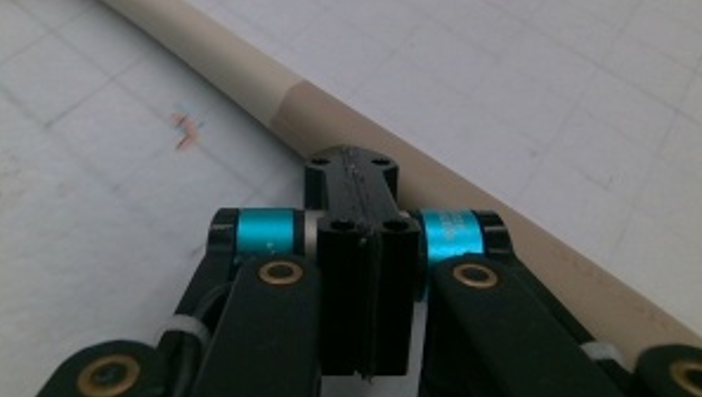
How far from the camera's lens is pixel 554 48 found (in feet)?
0.518

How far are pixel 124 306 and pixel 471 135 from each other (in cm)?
9.2

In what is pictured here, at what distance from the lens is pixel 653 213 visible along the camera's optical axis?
0.445 ft

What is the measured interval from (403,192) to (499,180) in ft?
0.113

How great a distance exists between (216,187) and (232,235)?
1.65 inches

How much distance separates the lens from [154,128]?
0.118 metres

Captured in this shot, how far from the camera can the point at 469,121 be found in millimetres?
138

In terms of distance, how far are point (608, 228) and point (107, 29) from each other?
0.137m

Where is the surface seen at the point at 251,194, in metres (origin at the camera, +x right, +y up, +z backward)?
(-0.023, 0.001, -0.115)

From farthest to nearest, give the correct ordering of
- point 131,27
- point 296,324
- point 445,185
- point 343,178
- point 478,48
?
point 478,48
point 131,27
point 445,185
point 343,178
point 296,324

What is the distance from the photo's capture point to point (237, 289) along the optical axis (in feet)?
0.201

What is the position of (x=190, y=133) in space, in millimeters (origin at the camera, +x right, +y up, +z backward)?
(-39, 16, -119)

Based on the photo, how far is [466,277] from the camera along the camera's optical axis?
0.072 m

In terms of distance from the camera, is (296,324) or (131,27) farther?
(131,27)

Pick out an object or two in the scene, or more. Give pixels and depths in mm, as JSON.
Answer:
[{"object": "handle", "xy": [209, 62], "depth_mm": 124}]

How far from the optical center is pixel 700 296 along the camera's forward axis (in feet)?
0.417

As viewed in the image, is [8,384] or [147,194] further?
[147,194]

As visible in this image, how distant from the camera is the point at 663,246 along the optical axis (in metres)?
0.131
